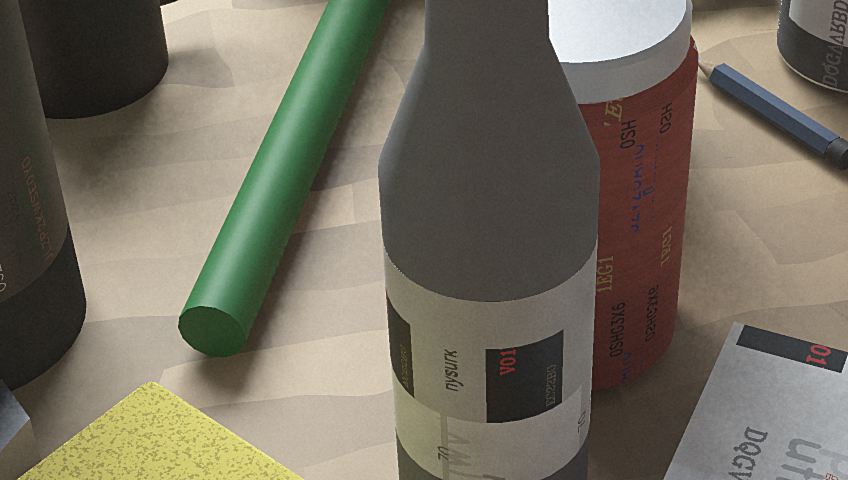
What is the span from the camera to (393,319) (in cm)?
46.6

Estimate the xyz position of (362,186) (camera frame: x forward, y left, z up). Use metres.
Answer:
(0.660, 0.025, 0.021)

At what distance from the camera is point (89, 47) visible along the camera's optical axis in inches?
26.86

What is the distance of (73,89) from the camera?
693 millimetres

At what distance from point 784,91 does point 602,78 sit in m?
0.241

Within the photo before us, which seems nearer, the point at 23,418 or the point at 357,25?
the point at 23,418

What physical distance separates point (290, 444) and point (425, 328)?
0.401ft

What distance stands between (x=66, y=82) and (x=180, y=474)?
251 mm

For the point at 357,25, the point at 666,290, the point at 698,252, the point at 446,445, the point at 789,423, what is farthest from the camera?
the point at 357,25

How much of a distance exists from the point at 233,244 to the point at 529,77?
214 millimetres

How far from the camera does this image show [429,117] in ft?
1.367

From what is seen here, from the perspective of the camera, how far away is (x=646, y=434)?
1.814 ft

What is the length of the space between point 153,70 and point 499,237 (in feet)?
1.085

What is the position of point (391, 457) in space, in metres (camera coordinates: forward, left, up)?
(0.549, 0.011, -0.073)

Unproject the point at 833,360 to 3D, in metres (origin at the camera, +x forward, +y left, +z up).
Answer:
(0.533, -0.133, -0.039)

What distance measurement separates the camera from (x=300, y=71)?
0.682m

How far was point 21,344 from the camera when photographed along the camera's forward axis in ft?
1.874

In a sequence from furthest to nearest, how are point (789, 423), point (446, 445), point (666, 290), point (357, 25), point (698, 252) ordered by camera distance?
1. point (357, 25)
2. point (698, 252)
3. point (666, 290)
4. point (789, 423)
5. point (446, 445)

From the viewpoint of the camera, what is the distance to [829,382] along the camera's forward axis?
525 mm

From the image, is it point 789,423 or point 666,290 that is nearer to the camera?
point 789,423

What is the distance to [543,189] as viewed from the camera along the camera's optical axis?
420 millimetres

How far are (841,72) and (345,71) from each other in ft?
0.678
